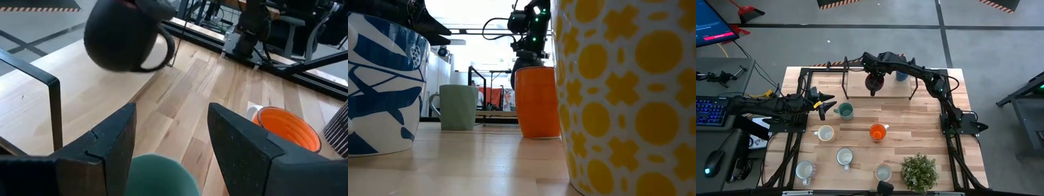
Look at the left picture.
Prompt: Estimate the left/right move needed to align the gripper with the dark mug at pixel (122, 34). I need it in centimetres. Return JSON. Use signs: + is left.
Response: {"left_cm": 5.2}

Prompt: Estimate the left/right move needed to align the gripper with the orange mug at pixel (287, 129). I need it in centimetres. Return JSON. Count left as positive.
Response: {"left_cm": -19.5}

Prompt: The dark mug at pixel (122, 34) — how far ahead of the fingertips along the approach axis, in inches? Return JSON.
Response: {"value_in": 7.5}

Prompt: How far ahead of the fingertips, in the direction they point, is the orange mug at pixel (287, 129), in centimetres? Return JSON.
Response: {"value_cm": 19.7}

